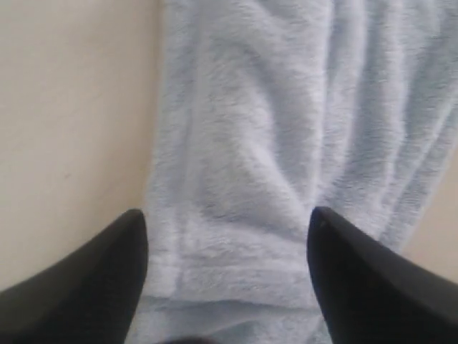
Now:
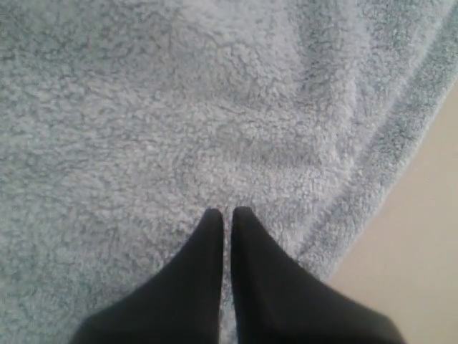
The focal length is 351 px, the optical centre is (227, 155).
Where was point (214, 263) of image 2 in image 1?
on the gripper
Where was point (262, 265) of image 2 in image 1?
on the gripper
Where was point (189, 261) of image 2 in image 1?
on the gripper
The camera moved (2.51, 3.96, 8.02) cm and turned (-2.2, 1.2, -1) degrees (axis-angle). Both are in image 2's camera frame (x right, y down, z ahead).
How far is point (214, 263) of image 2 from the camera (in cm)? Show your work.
Match in image 1: it moves with the camera, so can't triangulate
Estimated depth ≈ 8.1 cm
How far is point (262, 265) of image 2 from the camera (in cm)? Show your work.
Match in image 1: it moves with the camera, so can't triangulate
Estimated depth ≈ 7.9 cm
